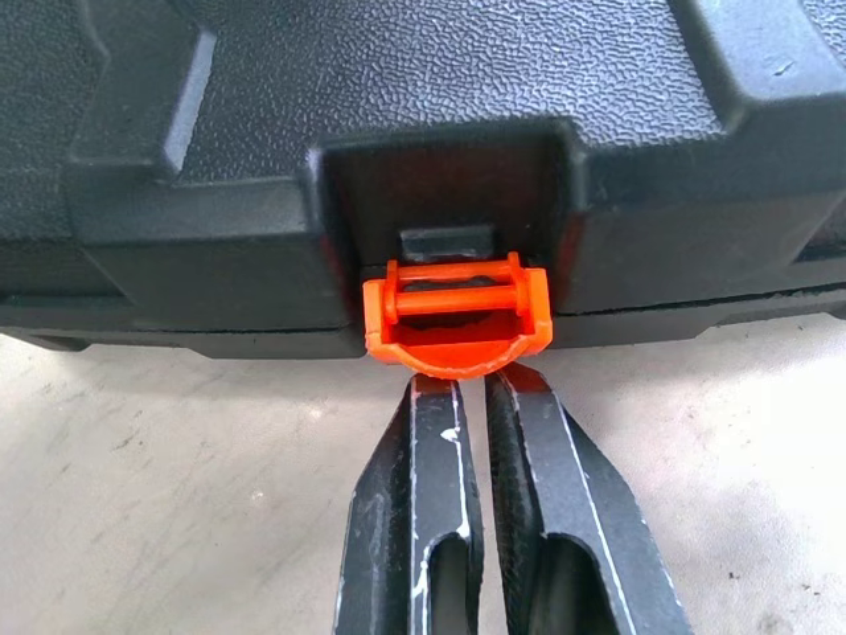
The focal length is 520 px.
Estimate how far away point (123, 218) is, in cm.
7.6
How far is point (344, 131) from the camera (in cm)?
7.4
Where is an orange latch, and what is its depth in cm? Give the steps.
Location: (456, 320)
Edge pixels: (365, 324), (548, 311)
Size in pixels = √((548 − 365)² + (324 − 311)²) = 183 px
Actual size ≈ 2.8 cm
Distance = focal length × actual size ÷ size in pixels = 520 × 2.8 ÷ 183 = 8.0 cm
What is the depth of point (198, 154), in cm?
7.8
